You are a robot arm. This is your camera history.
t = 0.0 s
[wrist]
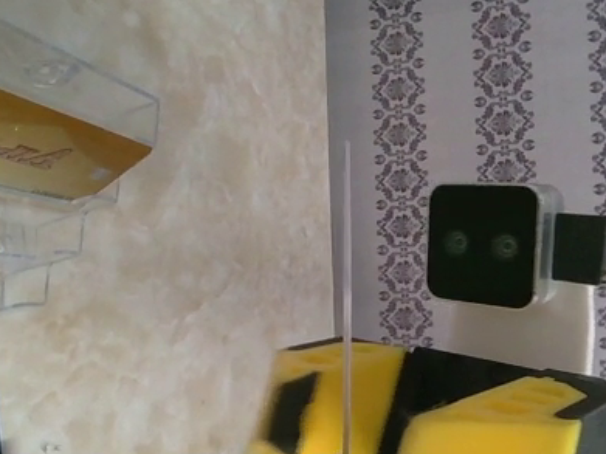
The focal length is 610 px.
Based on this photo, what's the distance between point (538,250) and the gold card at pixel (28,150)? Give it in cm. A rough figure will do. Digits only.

20

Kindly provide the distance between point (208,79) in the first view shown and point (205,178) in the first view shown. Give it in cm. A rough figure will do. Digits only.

8

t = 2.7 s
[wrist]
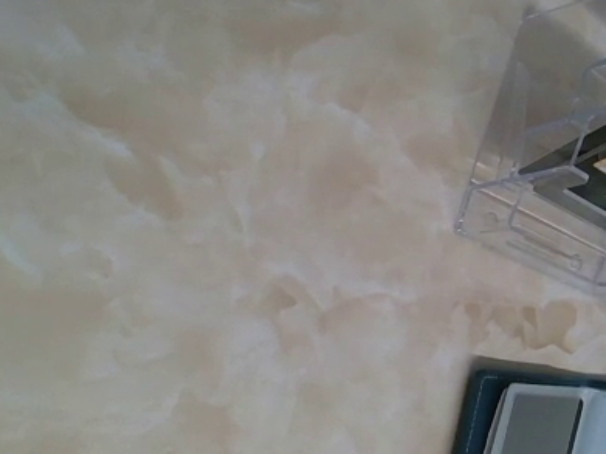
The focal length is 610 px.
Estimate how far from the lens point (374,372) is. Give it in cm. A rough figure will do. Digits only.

25

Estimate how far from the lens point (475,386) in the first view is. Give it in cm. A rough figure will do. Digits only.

19

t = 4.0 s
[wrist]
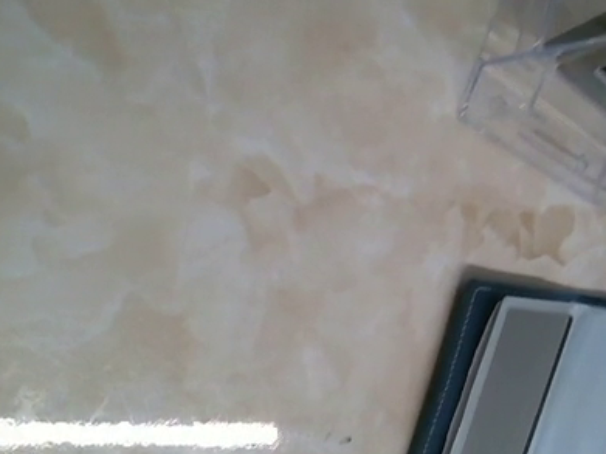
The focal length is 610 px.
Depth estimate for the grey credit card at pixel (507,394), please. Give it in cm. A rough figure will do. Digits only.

26

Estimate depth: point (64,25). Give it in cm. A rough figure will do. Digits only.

15

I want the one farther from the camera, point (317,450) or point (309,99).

point (317,450)

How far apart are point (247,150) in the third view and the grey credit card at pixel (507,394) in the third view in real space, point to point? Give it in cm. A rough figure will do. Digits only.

16

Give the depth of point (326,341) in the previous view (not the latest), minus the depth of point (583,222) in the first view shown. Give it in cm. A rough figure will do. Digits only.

5

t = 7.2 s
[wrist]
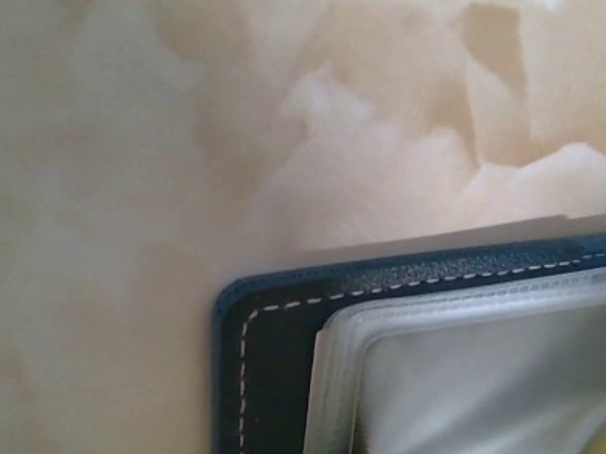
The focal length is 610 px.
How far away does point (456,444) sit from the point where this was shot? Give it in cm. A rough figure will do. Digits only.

9

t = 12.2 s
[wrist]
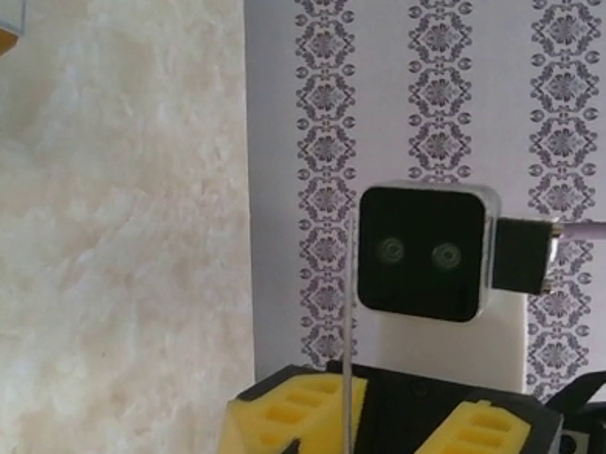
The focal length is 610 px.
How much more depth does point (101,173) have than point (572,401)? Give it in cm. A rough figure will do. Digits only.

17

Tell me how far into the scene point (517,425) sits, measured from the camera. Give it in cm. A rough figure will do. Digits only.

14

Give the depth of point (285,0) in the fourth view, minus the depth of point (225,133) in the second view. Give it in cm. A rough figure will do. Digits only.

-16

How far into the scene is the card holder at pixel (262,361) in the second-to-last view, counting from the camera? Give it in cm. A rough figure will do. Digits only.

8

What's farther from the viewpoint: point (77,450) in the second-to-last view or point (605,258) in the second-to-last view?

point (605,258) in the second-to-last view

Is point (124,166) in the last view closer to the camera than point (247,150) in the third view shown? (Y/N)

N

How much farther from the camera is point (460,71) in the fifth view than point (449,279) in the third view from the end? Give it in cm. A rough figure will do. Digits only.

44

